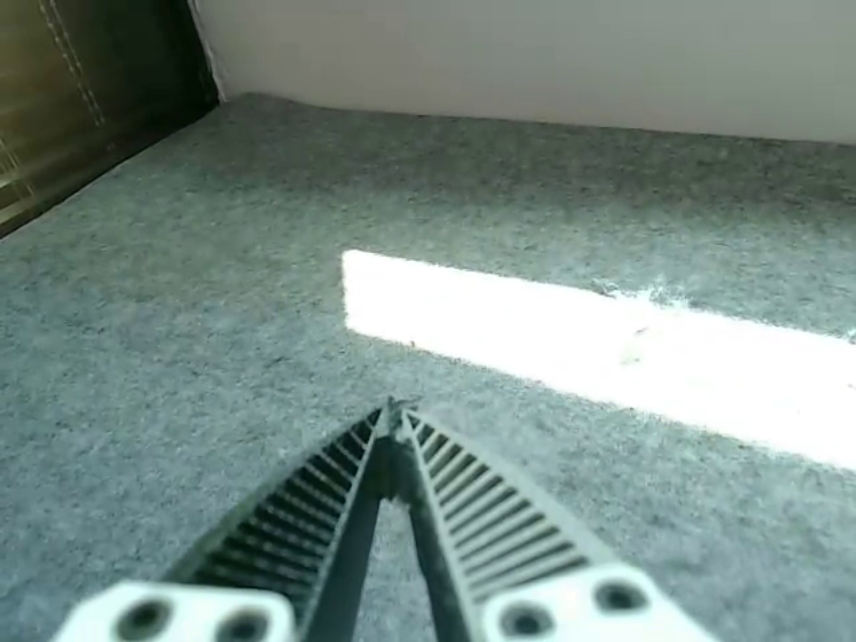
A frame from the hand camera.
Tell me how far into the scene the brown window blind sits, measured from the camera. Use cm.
52.6
